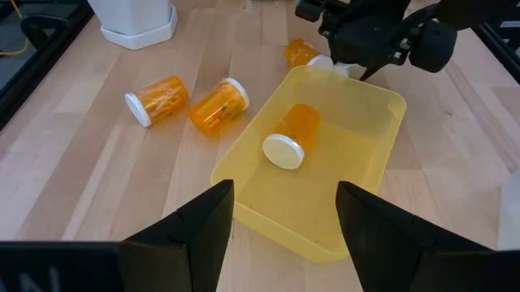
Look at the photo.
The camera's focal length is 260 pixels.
Relative to my fingertips, how far to the side is the bin at (331,170)? In m, please. Round it. Reply in plain English.

Close to 0.07m to the right.

